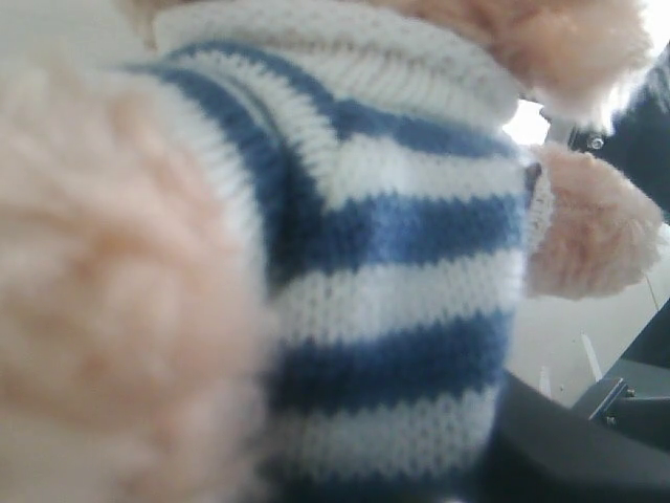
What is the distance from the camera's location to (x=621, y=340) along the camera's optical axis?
0.647m

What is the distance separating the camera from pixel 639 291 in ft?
2.429

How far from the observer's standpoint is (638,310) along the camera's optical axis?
717 millimetres

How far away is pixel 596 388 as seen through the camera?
1.781ft

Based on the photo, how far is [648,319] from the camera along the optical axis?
737mm

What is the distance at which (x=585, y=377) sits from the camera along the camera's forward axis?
21.86 inches

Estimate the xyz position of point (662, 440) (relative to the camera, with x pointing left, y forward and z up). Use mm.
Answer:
(-284, 448, -183)

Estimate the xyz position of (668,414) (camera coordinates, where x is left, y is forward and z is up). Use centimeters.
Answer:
(-29.6, 45.9, -16.4)

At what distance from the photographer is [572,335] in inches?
22.17

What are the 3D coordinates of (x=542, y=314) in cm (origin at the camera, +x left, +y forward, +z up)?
(-21.6, 53.4, -8.9)

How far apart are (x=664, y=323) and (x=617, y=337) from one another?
22.9 centimetres

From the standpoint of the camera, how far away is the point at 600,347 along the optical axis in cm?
60.1

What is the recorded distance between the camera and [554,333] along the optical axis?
53.7 cm
